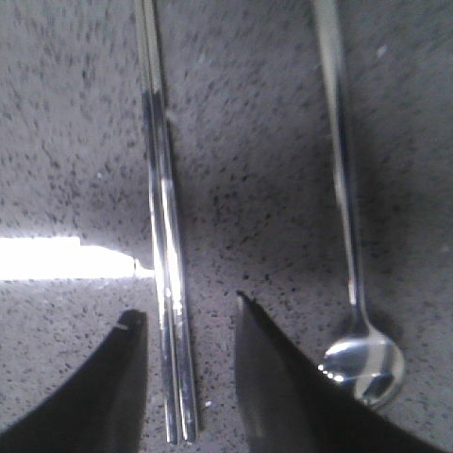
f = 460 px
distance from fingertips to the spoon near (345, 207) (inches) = 4.0
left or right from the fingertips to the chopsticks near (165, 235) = left
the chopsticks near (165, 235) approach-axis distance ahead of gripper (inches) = 3.1
